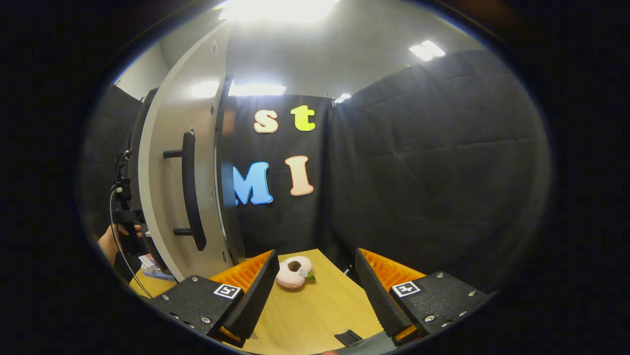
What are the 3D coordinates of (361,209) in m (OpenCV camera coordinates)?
(0.259, 0.186, 0.867)

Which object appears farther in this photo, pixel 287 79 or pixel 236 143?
pixel 287 79

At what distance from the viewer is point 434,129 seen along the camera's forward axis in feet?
1.682

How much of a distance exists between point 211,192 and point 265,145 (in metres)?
0.712

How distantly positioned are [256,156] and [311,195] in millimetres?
463

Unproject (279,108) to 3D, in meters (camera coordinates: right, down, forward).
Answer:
(-0.272, -0.619, 1.047)

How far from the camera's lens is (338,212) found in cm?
99.1

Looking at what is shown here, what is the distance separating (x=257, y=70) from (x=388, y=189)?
7.849ft

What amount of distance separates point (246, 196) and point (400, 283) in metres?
0.952

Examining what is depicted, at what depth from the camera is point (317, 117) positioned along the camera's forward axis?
1.136m

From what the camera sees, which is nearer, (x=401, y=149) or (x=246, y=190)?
(x=401, y=149)

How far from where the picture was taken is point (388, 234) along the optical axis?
2.290 ft

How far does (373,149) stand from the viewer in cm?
82.2

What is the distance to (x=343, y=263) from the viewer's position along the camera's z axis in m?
0.970

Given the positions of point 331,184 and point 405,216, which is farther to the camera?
point 331,184

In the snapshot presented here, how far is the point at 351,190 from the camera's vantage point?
0.946 m

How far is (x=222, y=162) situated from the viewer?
39.3cm

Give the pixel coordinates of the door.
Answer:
[172,163]
